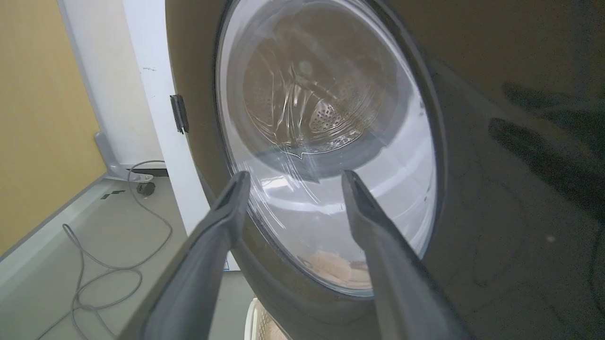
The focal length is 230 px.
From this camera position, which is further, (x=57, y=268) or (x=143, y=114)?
(x=143, y=114)

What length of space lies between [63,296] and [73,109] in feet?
2.06

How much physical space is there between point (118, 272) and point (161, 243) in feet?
0.43

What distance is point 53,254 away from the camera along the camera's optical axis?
699 mm

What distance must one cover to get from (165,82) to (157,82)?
13 millimetres

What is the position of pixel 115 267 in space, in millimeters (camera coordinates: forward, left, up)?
(663, 548, -306)

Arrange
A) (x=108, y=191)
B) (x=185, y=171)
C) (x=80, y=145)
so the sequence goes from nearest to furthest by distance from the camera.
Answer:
(x=185, y=171), (x=80, y=145), (x=108, y=191)

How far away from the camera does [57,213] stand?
29.96 inches

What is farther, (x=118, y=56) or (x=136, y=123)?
(x=136, y=123)

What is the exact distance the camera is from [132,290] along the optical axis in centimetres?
60.3

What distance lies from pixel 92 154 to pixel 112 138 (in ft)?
0.37

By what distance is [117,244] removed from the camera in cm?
73.9

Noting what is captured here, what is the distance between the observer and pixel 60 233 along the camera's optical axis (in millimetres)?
766

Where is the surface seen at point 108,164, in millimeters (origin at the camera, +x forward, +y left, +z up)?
(951, 807, 3)

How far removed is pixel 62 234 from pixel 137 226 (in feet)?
0.84

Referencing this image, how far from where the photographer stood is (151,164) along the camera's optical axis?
103.1 centimetres

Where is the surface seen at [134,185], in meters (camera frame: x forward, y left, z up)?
(1.000, 0.727, -0.091)

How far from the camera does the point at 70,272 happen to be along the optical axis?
0.65 metres

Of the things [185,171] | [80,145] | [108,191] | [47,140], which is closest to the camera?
[185,171]

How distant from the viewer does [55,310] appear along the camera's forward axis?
1.795 feet

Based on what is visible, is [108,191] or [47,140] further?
[108,191]

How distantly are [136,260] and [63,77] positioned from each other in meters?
0.68

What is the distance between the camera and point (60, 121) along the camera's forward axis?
2.469 ft
